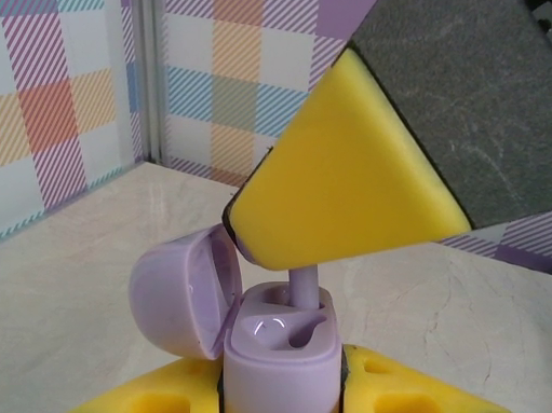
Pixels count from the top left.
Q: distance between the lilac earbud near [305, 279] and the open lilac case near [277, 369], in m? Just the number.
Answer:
0.026
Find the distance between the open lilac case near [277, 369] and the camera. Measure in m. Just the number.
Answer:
0.062
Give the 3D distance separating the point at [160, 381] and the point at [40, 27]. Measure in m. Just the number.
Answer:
0.630
